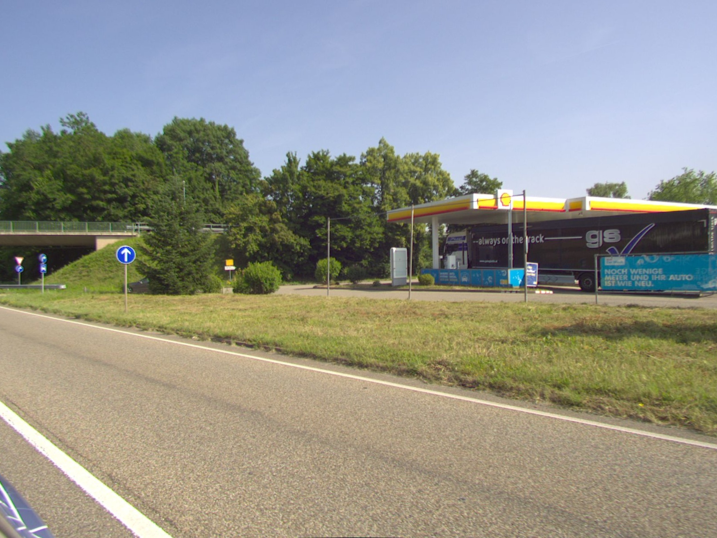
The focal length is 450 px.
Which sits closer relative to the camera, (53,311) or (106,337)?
(106,337)

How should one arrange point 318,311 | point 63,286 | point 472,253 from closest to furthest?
point 318,311
point 472,253
point 63,286

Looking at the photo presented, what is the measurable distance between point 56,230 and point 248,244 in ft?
95.2

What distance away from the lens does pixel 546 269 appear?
26.4 m

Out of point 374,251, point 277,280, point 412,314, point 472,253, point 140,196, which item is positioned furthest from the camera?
point 140,196

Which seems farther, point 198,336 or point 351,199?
point 351,199

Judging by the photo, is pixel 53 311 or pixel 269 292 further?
pixel 269 292

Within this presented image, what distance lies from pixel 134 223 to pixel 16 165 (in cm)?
2068

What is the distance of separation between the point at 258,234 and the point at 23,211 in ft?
157

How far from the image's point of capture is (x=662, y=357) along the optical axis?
628 centimetres

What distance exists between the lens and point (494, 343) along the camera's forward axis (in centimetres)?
775

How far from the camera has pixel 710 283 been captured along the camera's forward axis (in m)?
12.2

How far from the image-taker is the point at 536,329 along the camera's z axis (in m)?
8.83

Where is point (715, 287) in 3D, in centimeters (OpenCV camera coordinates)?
(964, 48, 1210)

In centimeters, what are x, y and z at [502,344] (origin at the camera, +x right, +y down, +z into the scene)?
(249, 128, 779)

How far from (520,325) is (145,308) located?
46.6ft

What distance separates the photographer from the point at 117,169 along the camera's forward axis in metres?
58.8

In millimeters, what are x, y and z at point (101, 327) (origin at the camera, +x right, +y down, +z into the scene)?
(-7886, 1741, 13691)

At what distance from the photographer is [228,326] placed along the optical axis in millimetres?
11214

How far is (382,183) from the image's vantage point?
166ft

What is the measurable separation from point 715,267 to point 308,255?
38.4 meters

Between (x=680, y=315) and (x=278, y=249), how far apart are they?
40.0 metres

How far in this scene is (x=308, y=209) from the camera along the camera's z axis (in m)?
46.5
